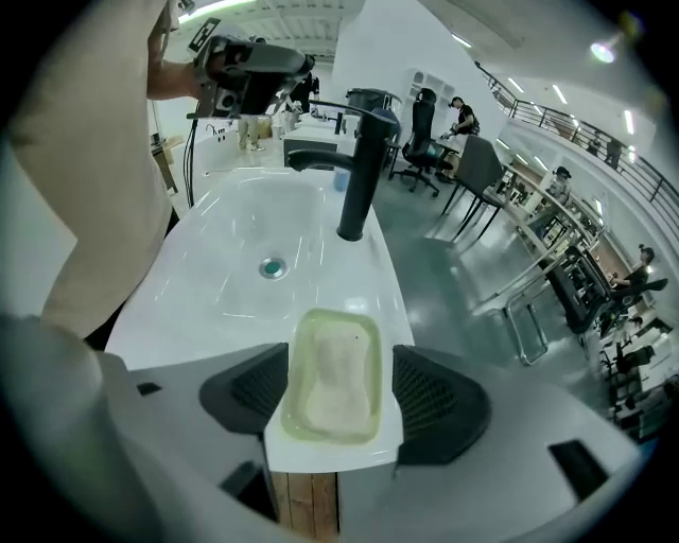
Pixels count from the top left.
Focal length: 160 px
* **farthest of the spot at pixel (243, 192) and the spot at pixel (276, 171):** The spot at pixel (276, 171)
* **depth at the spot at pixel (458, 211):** 172.7 cm
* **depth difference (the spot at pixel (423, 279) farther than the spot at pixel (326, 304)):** 76.2 cm
